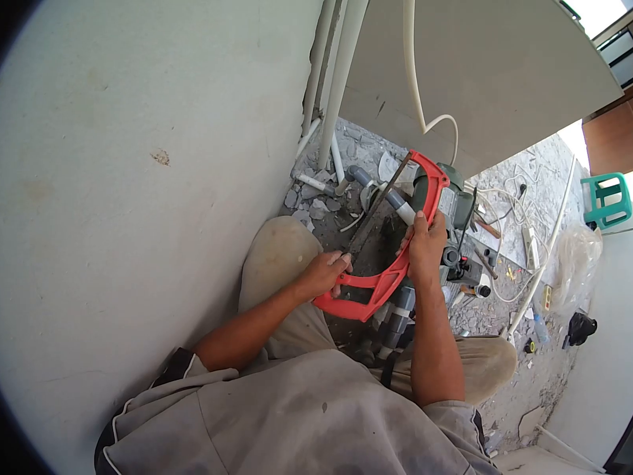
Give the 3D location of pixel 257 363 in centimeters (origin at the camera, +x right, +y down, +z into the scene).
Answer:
(-11.3, 23.5, 40.5)

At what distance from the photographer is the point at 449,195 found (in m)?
0.590

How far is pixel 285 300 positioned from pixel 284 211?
1.419 ft

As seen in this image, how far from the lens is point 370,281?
1.534 ft

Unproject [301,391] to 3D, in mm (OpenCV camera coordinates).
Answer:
(-21, 183, 248)

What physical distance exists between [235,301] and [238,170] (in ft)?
1.243

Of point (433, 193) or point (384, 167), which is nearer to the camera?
point (433, 193)

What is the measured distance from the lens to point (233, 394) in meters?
0.238

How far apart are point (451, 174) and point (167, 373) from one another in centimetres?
76.0

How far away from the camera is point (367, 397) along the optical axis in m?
0.245

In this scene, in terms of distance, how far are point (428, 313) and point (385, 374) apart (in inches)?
7.64

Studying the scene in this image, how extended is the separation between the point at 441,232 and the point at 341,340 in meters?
0.551

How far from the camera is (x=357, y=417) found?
7.81 inches

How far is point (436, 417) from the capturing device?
0.846ft

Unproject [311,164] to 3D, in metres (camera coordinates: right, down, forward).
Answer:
(-0.018, -0.246, 0.803)

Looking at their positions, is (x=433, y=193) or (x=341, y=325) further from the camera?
(x=341, y=325)

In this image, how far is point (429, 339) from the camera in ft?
1.132

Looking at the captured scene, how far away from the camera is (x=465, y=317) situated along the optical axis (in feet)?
2.681

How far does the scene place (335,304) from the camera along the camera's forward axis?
48.7 centimetres

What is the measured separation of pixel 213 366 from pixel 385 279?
34.2 cm
